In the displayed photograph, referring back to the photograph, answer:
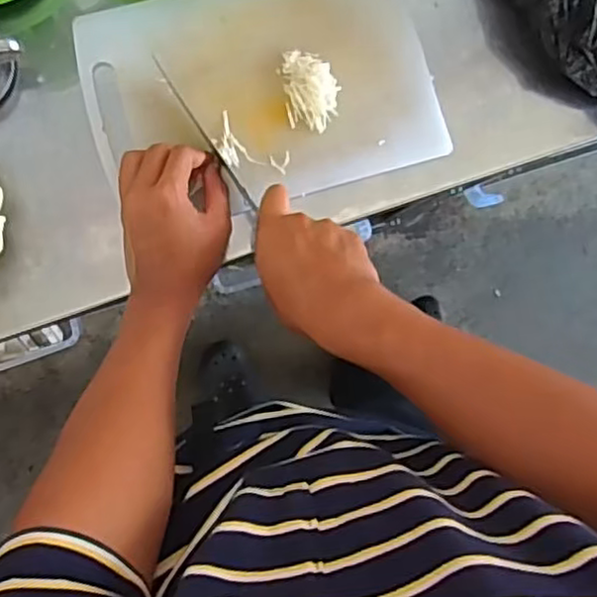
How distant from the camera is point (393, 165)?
0.607 m

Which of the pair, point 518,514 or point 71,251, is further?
point 71,251

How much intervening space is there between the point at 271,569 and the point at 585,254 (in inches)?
50.23

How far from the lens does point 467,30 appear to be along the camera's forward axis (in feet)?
2.074

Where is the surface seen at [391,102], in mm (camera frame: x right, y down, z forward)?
(83, -179, 603)

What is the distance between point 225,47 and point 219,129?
0.074 meters

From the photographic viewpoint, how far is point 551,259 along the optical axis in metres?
1.450

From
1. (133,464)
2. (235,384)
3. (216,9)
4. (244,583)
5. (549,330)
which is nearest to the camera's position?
(244,583)

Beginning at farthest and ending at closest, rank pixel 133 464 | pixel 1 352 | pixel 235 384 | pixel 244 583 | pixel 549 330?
pixel 549 330
pixel 235 384
pixel 1 352
pixel 133 464
pixel 244 583

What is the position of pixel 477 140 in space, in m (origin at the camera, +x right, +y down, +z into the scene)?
(0.164, -0.148, 0.624)

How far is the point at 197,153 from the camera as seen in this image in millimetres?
544

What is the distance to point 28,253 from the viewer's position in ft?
1.896

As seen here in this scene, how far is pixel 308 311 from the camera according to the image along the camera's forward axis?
48.3 centimetres

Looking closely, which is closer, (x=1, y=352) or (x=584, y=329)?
(x=1, y=352)

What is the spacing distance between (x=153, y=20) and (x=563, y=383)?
1.450ft

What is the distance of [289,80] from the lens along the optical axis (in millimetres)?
587

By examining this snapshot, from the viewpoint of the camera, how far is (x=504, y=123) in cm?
63.0

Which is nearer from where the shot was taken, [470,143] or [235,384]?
[470,143]

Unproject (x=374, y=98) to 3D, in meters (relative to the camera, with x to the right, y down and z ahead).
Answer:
(0.068, -0.182, 0.601)

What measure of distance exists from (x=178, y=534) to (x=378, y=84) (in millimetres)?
406

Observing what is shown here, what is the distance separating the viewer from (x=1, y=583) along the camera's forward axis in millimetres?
346

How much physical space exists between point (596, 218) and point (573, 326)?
231 millimetres

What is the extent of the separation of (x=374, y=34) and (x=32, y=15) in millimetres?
319
